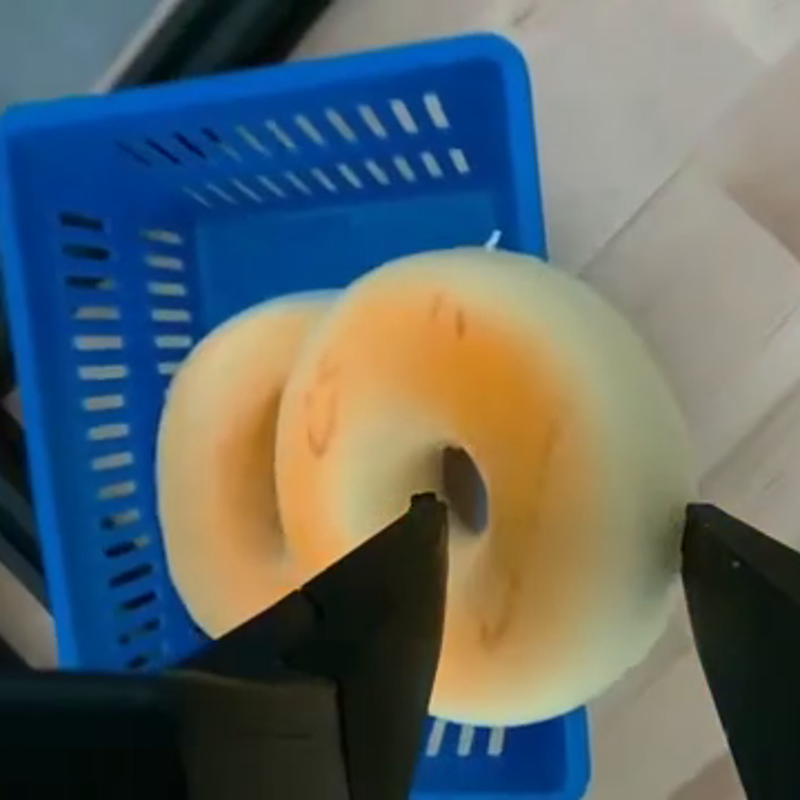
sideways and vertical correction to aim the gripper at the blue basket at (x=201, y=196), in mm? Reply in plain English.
Aiming the tool tip at the blue basket at (x=201, y=196) without moving forward requires 87 mm to the left and 43 mm up.
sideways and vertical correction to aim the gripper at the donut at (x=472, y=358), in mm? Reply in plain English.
Aiming the tool tip at the donut at (x=472, y=358) without moving forward requires 14 mm to the left and 22 mm up.
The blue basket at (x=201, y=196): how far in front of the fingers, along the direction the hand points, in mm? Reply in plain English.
In the gripper's forward direction, the gap from the tips to the blue basket at (x=201, y=196) measures 96 mm.
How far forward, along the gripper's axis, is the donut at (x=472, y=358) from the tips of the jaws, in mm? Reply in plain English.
Measured along the approach axis, the fingertips are short of the donut at (x=472, y=358) by 19 mm.
